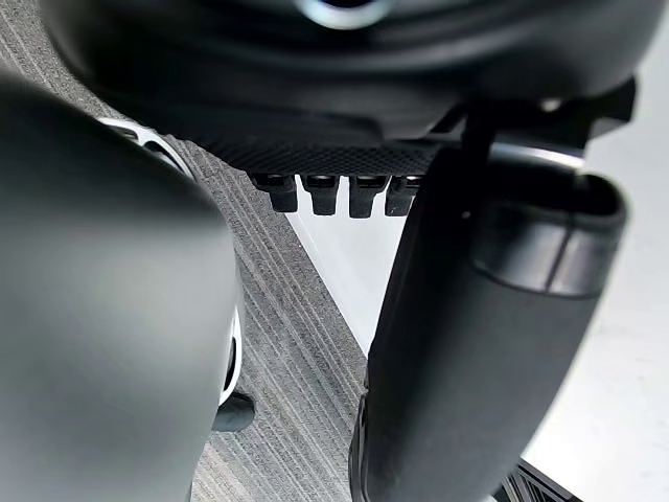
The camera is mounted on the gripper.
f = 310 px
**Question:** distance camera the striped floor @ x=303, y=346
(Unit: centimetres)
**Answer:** 62.8 centimetres

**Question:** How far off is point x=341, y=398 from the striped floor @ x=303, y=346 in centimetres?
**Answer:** 14.5 centimetres

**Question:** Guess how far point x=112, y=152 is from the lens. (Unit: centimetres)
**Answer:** 10.1 centimetres

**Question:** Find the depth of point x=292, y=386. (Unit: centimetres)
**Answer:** 62.5 centimetres

